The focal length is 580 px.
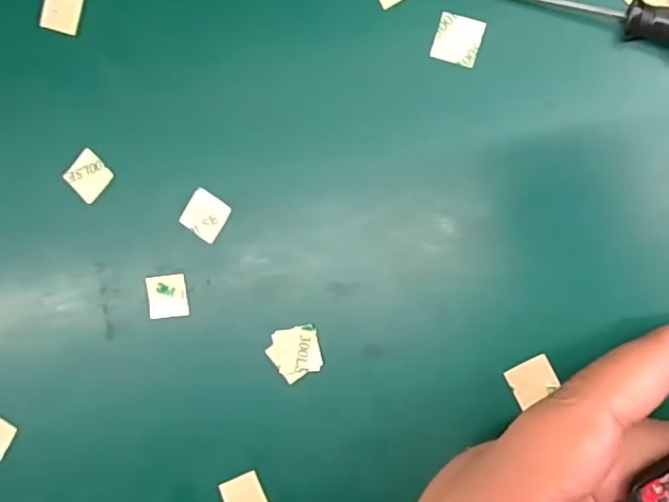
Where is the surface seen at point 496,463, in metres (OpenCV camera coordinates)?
(0.040, 0.053, 0.139)

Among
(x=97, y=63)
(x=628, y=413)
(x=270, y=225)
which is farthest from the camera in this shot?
(x=97, y=63)

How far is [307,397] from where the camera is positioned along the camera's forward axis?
212mm

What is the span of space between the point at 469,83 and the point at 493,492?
0.13m

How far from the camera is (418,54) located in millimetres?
194

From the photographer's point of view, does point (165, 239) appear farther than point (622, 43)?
Yes

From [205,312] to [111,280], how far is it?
0.04m

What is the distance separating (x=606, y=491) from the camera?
5.83 inches

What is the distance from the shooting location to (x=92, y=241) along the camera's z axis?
0.24m

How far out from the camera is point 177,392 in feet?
0.75

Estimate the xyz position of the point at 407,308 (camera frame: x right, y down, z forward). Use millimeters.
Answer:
(26, 20, 200)

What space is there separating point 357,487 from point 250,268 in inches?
3.40

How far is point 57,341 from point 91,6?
0.416 feet

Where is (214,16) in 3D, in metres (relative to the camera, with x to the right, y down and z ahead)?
(-0.042, -0.086, 0.222)

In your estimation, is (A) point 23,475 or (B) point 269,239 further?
(A) point 23,475

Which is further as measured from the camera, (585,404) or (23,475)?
(23,475)

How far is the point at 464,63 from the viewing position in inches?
7.42

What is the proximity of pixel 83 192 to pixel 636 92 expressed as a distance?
0.661 ft

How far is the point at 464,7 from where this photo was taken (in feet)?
0.61

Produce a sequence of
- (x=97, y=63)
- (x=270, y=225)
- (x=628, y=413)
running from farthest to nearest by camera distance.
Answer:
(x=97, y=63), (x=270, y=225), (x=628, y=413)

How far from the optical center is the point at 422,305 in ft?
0.65

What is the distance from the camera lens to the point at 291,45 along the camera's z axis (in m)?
0.21

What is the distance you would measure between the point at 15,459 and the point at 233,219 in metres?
0.13
